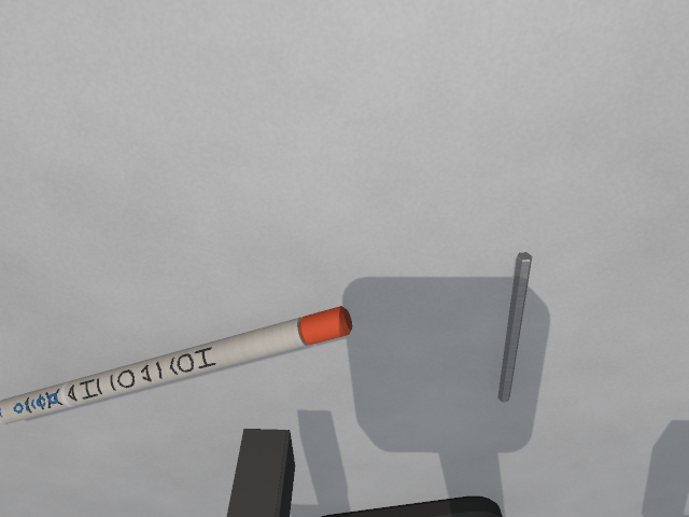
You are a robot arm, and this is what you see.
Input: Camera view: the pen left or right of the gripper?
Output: left
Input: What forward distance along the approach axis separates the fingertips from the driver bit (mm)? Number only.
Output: 34
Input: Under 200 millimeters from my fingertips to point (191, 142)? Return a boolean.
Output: True
